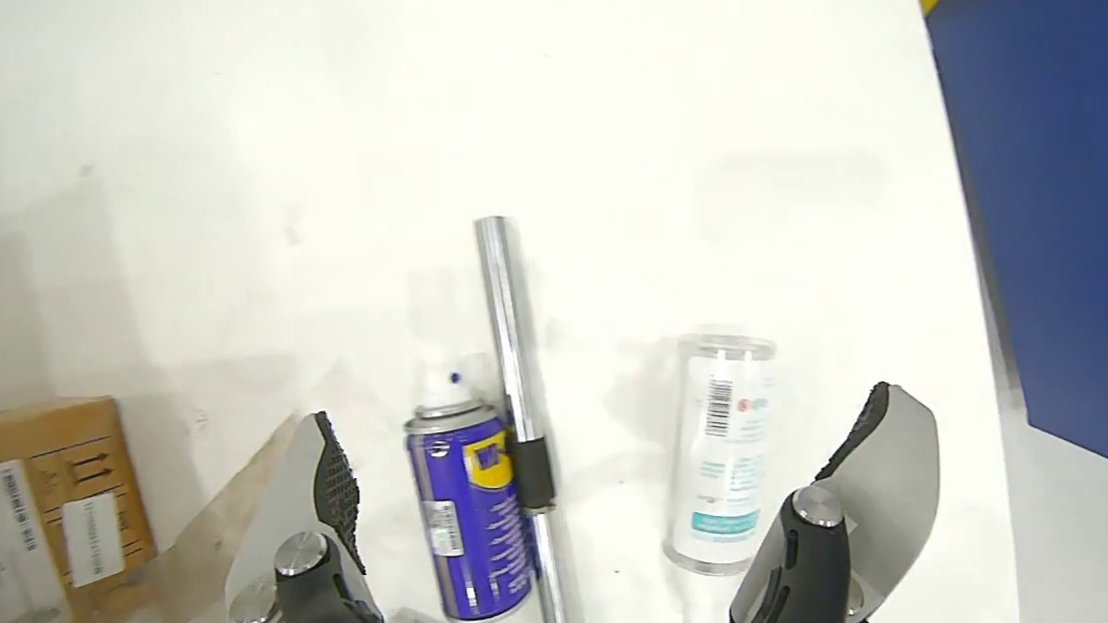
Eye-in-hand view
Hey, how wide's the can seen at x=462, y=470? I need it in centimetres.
Maybe 4.0 cm.
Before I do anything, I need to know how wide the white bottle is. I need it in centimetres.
Maybe 3.6 cm.
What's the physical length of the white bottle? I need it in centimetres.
Around 9.6 cm long.
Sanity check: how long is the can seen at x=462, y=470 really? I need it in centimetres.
It measures roughly 9.8 cm.
